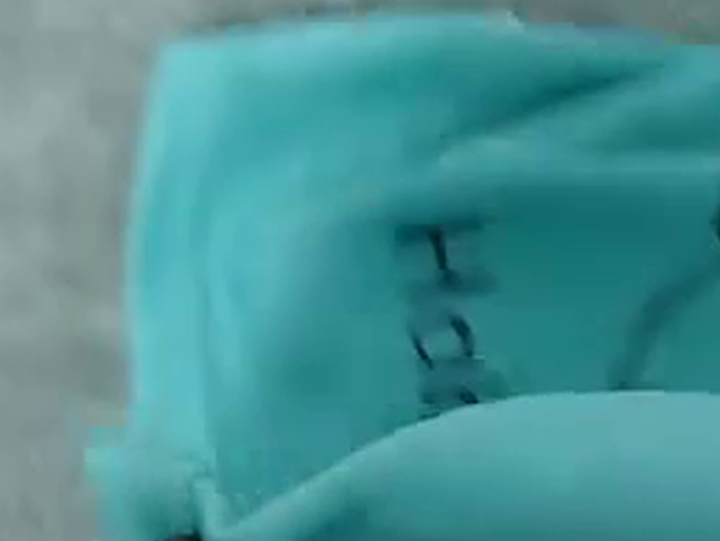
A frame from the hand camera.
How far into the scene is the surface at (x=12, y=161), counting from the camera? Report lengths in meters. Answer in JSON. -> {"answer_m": 0.295}
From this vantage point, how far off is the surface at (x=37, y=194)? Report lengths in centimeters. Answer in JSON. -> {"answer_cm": 29.3}
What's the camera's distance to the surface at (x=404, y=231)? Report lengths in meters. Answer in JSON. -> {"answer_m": 0.248}
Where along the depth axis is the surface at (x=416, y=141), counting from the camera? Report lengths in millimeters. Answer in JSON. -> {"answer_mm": 256}
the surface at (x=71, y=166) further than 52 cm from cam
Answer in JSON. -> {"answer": false}
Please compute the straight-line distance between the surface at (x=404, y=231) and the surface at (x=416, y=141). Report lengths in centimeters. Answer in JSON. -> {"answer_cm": 2.0}
